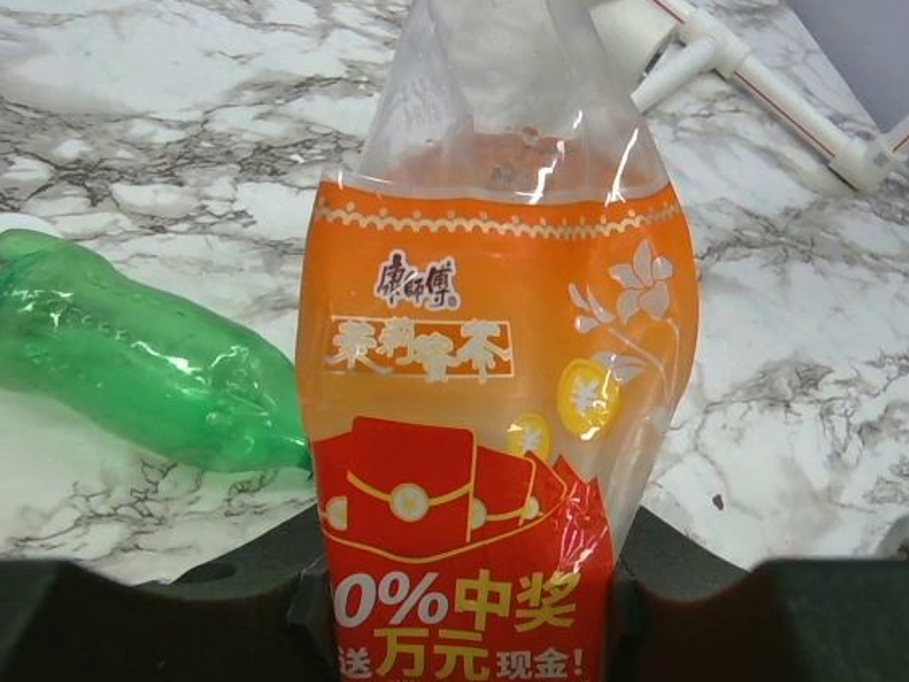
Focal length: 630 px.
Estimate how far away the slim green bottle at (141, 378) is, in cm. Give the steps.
Actual size ≈ 5.7 cm
Opposite edges: (117, 435), (177, 297)
Size in the image = √((177 - 117)² + (435 - 297)²) = 150 px
Depth = focal length × actual size / size in the image = 630 × 5.7 / 150 = 23.9 cm
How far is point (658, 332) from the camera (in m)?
0.09
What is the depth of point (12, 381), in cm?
23.1
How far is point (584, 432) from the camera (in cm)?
7.9
